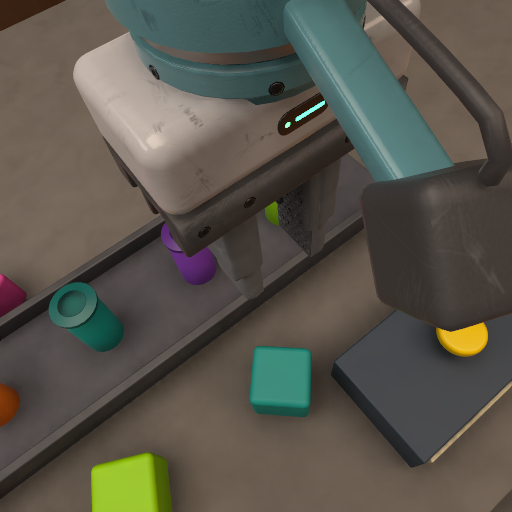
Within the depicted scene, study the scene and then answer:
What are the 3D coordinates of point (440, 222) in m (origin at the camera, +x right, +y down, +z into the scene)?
(0.026, -0.005, 0.063)

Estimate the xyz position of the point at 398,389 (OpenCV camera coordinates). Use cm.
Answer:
(12.6, 11.8, 39.4)

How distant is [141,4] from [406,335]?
387mm

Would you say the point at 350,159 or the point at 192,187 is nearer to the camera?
the point at 192,187

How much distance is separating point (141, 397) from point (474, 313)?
1.452 ft

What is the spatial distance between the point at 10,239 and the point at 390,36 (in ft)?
1.867

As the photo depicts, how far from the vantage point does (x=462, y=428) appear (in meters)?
0.391

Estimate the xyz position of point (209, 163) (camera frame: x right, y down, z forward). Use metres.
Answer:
(-0.012, -0.024, 0.117)

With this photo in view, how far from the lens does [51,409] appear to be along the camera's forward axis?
0.435 meters

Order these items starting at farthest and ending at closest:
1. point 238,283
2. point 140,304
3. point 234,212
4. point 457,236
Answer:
point 140,304 → point 238,283 → point 234,212 → point 457,236

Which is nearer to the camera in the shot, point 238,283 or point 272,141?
point 272,141

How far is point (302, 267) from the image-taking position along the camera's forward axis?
0.482 m

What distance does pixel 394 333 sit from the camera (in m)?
0.419

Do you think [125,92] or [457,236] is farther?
[125,92]

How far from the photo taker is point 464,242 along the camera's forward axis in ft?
0.211

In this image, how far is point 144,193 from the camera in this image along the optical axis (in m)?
0.142

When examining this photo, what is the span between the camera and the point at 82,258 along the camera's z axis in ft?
1.798

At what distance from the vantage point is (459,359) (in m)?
0.403

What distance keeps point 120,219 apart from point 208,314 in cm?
19.4

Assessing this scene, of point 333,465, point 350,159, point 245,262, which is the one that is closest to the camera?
point 245,262

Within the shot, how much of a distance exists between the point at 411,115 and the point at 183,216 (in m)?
0.072

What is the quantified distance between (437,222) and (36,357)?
486mm

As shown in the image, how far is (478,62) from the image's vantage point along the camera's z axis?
2.168 feet
